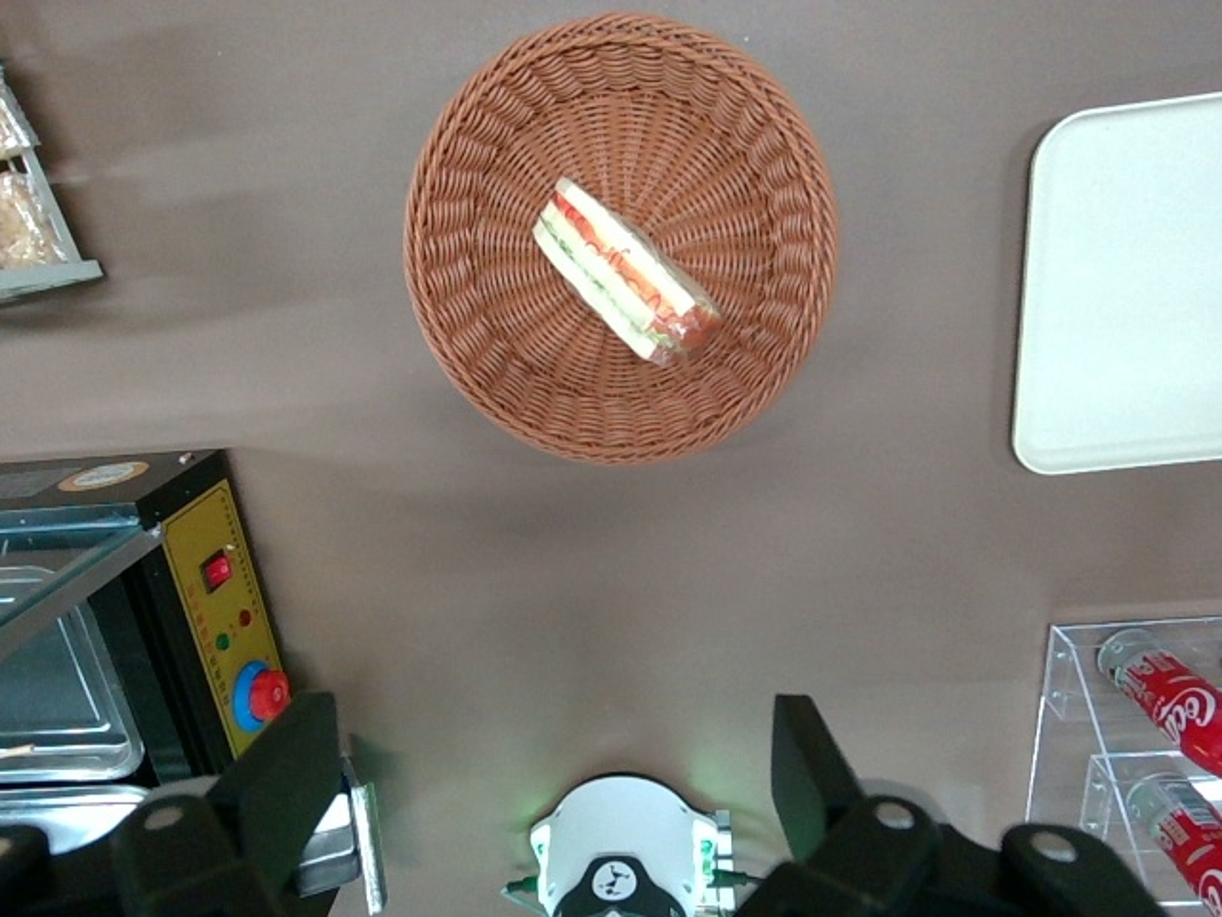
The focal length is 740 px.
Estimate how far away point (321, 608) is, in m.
0.676
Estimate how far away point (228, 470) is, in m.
0.630
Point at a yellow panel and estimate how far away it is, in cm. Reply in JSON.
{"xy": [210, 612], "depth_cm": 58.7}
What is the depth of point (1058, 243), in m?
0.533
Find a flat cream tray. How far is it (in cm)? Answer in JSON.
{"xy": [1129, 287], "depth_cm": 54.2}
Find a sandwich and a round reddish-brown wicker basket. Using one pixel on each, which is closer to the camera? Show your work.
Sandwich: at (627, 274), depth ≈ 45.9 cm
Round reddish-brown wicker basket: at (478, 325), depth ≈ 55.4 cm
Depths: 45.9 < 55.4
Closer: sandwich
